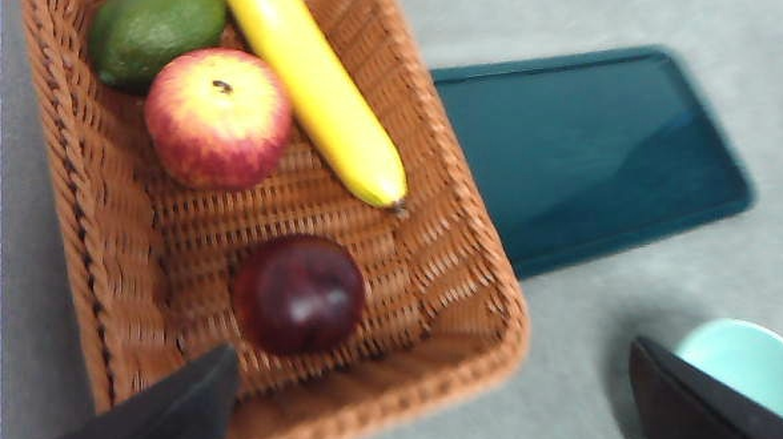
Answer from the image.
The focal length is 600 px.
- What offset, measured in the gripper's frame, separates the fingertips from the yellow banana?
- Left by 3.1 in, up by 1.4 in, forward by 9.7 in
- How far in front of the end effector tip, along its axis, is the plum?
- 5.4 in
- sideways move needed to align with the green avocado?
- Left by 5.7 in
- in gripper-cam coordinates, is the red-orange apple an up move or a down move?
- Up
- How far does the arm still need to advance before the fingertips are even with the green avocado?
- 8.7 in
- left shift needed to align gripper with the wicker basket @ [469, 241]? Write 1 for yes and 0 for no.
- 0
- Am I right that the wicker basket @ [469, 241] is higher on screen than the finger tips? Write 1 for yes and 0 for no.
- 1
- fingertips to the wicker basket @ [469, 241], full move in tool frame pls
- Right by 0.7 in, down by 2.3 in, forward by 7.7 in
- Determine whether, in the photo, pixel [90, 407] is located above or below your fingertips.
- Below
